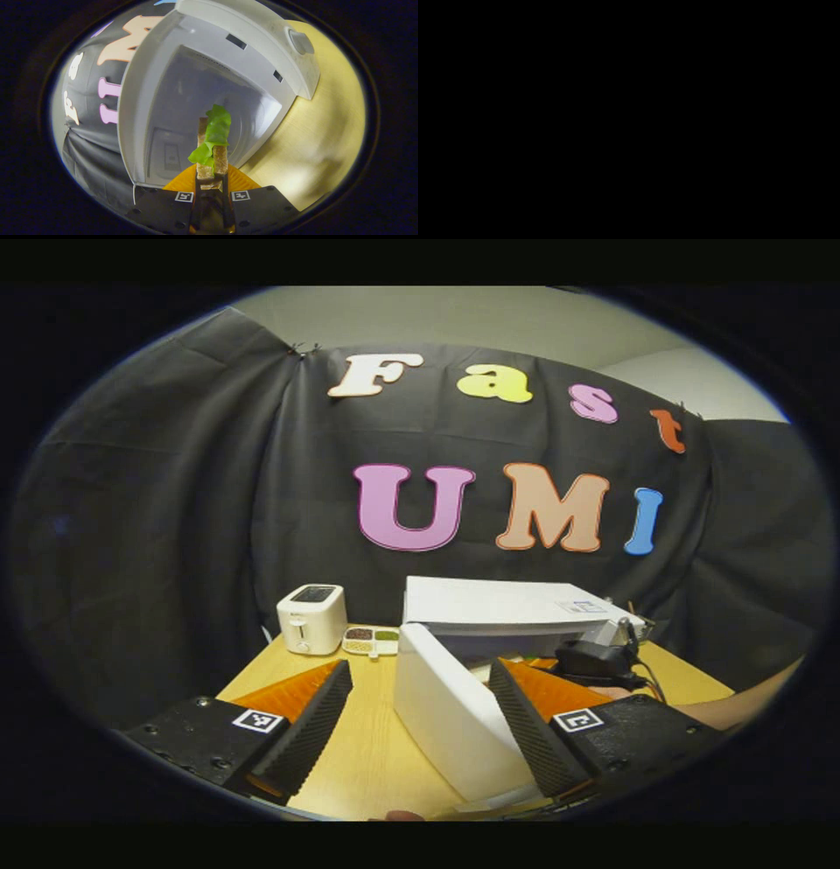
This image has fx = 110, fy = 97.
**Question:** What's the distance to the spot at pixel <278, 122> from the camera position? Use cm. A rough figure will do. Leave out the unit.
**Answer:** 19

**Question:** Tell me if the spot at pixel <136, 127> is farther away than the spot at pixel <143, 55>. Answer yes or no.
**Answer:** yes

**Question:** How far is the spot at pixel <211, 161> from the spot at pixel <278, 122>? Use cm. A rough figure will do. Leave out the unit.
**Answer:** 17

